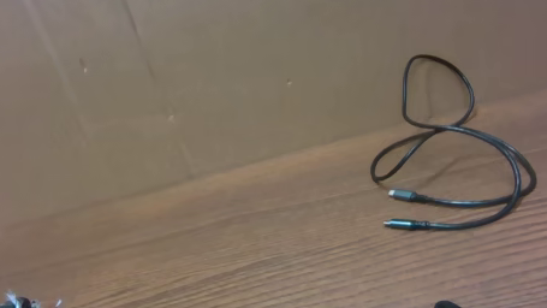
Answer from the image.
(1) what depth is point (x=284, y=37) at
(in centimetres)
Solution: roughly 56.8 cm
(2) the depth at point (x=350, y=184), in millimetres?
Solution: roughly 493 mm
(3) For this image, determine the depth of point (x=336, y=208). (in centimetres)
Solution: roughly 45.3 cm
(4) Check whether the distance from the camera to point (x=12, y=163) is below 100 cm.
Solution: yes
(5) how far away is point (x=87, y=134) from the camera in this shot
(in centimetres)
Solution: roughly 61.7 cm
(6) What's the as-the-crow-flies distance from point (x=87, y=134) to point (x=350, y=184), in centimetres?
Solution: roughly 42.5 cm
